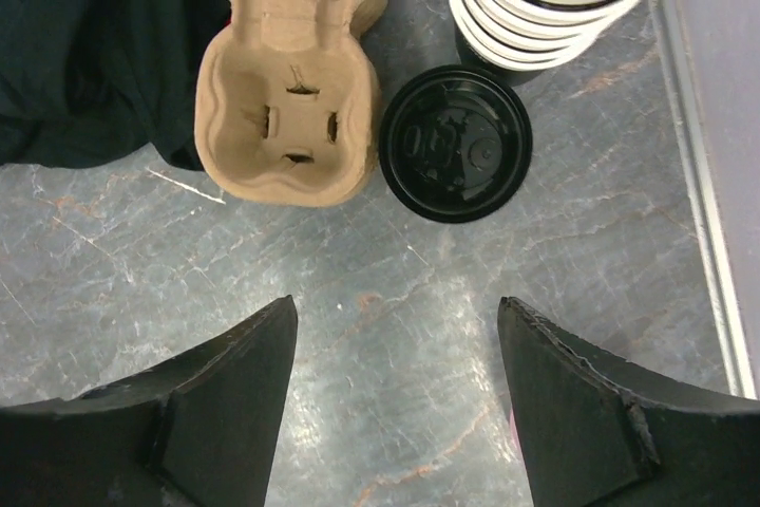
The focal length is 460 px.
**Question:** Estimate how far from the lens the black sip lid at (457, 137) is. In cm, please.
**Answer:** around 27.9 cm

**Question:** Judging by the image, how wide do you think the black sip lid at (457, 137) is in cm?
**Answer:** around 9.0 cm

**Question:** Along the viewing direction, how far away is the black cloth at (78, 68) in cm?
**Answer:** around 28.8 cm

